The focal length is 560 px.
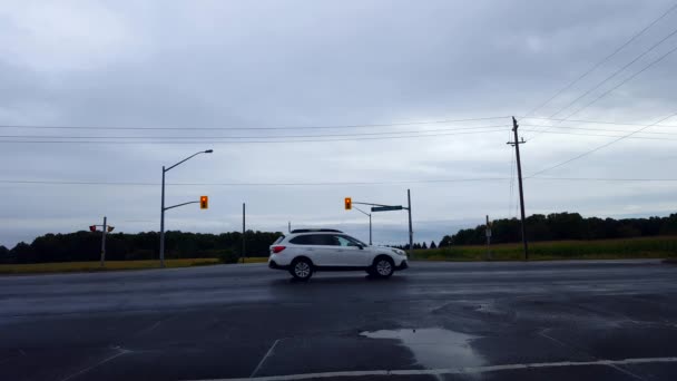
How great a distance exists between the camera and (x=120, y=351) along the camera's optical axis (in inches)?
339

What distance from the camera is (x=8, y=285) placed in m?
21.3

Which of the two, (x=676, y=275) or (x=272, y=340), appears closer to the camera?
(x=272, y=340)

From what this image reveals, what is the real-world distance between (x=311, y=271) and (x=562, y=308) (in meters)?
9.00

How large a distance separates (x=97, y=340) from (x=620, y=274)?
17555mm

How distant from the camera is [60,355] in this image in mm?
8438

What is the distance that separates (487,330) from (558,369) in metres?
2.64

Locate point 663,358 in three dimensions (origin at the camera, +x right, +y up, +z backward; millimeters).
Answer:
(4353, -2247, -7520)

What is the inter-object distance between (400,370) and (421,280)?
1146 cm

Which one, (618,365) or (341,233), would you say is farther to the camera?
(341,233)

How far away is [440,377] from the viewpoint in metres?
6.64

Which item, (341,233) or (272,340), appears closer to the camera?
(272,340)

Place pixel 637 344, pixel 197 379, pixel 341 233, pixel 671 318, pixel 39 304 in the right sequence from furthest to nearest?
1. pixel 341 233
2. pixel 39 304
3. pixel 671 318
4. pixel 637 344
5. pixel 197 379

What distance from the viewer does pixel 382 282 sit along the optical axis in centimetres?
1758

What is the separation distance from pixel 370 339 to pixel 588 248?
51817 millimetres

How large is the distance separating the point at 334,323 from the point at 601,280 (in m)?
11.3

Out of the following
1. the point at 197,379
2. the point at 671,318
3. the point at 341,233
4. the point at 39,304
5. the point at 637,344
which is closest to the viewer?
the point at 197,379

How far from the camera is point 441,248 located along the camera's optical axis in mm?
62531

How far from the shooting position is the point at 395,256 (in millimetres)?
19234

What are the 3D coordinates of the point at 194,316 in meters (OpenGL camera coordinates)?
(-3.03, -2.65, -11.77)

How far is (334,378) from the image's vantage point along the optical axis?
6660 millimetres

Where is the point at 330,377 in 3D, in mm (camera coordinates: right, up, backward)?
(-100, -2233, -6715)

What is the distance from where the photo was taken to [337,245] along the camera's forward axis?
19.1 m
